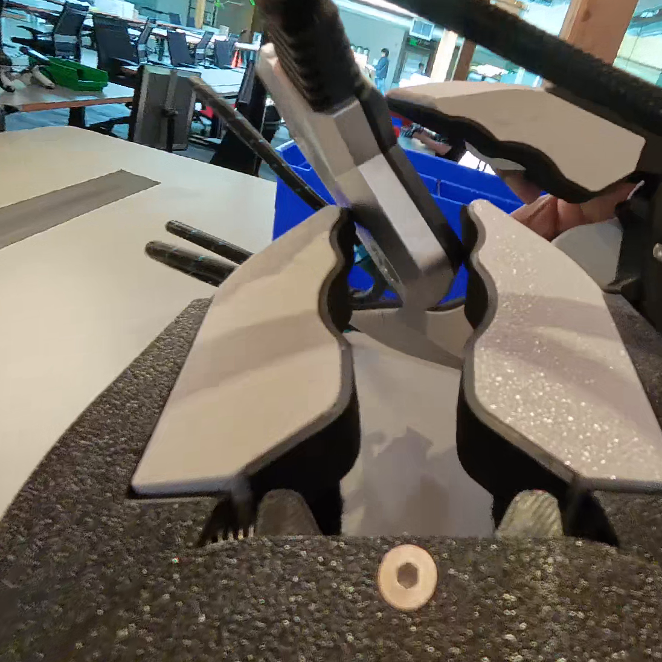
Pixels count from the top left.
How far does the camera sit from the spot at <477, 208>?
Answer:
About 11.3 centimeters.
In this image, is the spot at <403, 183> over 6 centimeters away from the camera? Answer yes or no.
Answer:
Yes.
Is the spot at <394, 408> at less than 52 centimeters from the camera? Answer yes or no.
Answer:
Yes.
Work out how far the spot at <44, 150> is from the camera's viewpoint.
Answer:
About 56.7 centimeters.
